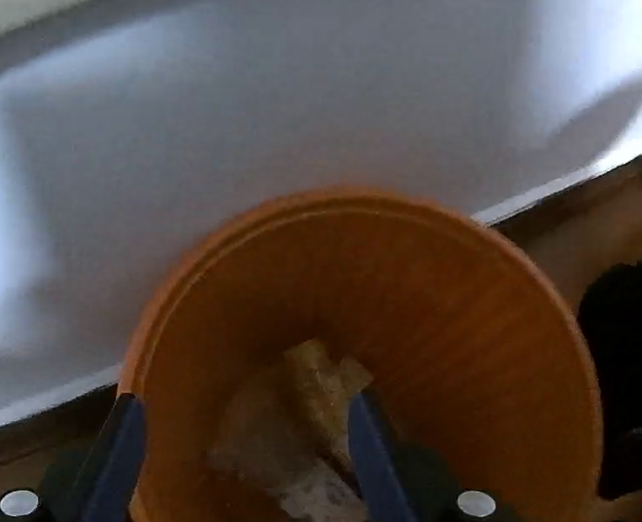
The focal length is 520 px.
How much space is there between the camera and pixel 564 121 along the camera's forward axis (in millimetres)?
369

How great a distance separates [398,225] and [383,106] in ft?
0.228

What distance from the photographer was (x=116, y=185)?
19.0cm

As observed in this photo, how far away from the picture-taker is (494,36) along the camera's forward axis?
22.4 centimetres

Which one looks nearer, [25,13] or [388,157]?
[25,13]

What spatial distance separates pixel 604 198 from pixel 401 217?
510 millimetres

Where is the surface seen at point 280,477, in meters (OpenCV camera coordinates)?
(-0.029, 0.173, 0.389)

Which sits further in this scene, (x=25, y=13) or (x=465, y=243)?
(x=465, y=243)

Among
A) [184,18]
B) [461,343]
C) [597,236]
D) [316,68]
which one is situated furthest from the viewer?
[597,236]

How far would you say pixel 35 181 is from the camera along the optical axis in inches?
6.38

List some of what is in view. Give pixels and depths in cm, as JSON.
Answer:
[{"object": "orange bin", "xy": [491, 324], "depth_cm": 30.7}, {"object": "bed", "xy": [163, 88], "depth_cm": 15.8}]

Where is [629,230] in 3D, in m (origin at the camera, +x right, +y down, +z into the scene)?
(0.432, -0.045, 0.629)

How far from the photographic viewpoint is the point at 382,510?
0.088 meters

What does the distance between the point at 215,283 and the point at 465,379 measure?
195 millimetres

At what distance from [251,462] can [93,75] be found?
334mm

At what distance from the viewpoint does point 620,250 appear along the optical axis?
61.2 centimetres

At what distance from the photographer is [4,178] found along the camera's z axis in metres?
0.152

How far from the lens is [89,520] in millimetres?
69
